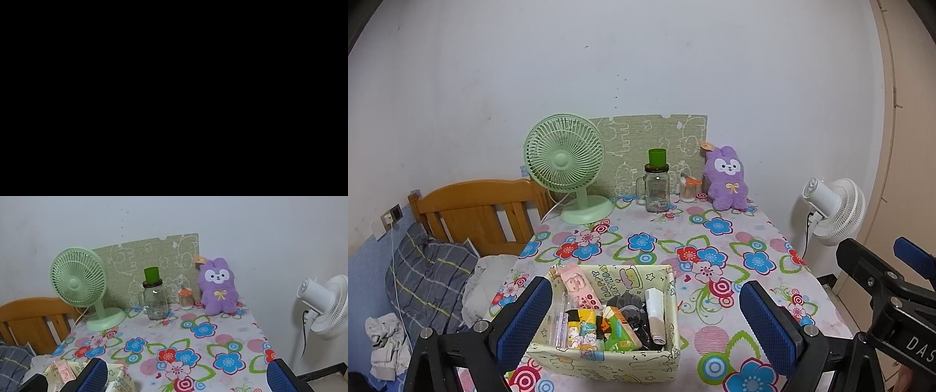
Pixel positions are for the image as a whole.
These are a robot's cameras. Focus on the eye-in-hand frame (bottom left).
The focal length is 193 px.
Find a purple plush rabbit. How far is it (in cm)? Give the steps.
Position in the image: (218, 287)
Edge pixels: (200, 290), (234, 284)
Apparent size = √((234 − 200)² + (290 − 284)²) = 35 px
Physical size ≈ 12.9 cm
Depth = focal length × physical size / apparent size = 193 × 12.9 / 35 = 71.1 cm
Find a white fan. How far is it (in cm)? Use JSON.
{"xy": [329, 306], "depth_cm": 62.8}
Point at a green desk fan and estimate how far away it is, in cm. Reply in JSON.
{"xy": [80, 285], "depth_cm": 56.4}
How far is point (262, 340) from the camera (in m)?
0.53
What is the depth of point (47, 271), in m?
0.77
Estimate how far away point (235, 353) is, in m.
0.49
